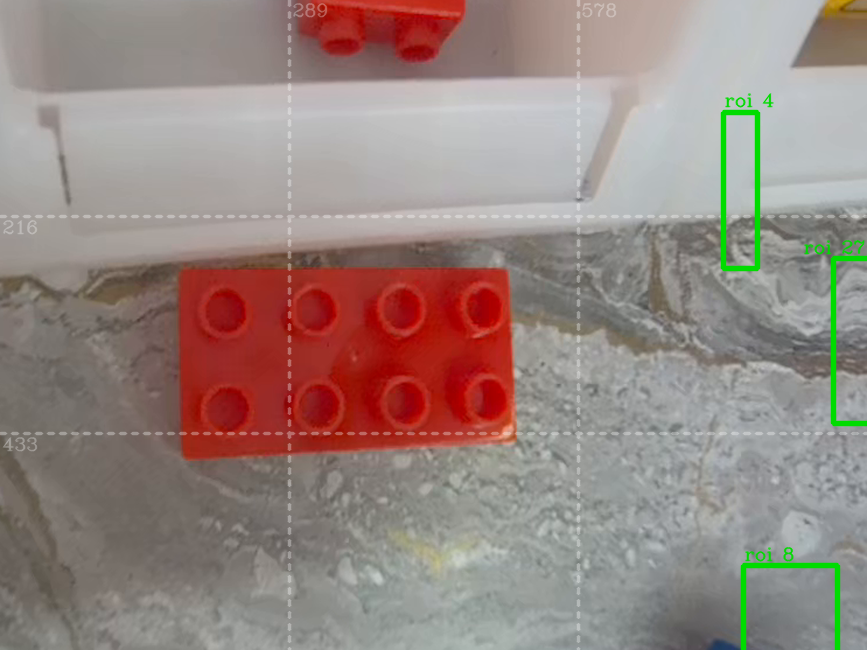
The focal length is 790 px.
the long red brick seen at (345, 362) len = 2.5 inches
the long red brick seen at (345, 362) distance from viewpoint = 5.7 inches
